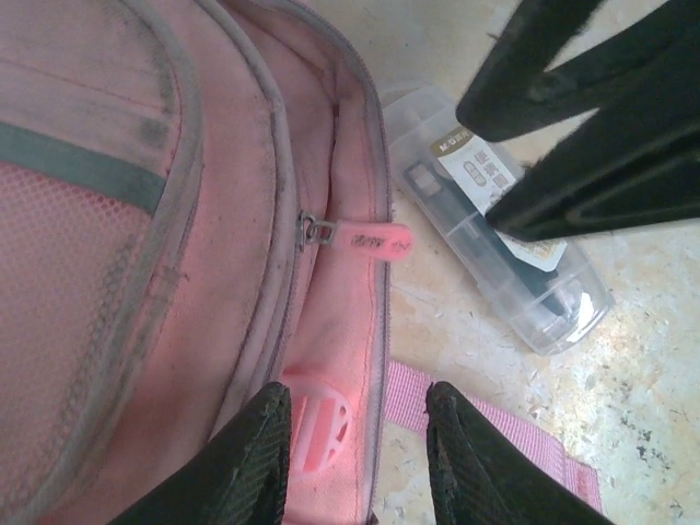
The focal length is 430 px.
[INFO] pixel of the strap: 529,442
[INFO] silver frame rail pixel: not in view
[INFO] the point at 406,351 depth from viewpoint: 7.4 inches
